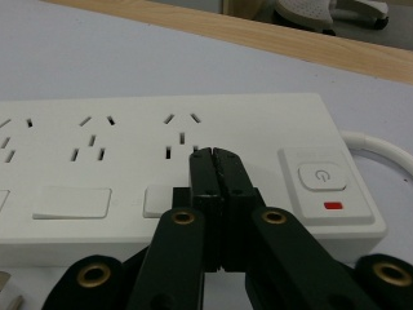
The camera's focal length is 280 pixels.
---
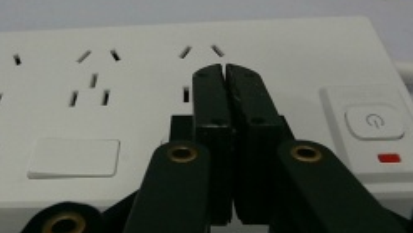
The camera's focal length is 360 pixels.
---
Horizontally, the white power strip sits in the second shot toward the left.
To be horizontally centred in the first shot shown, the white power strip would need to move right.
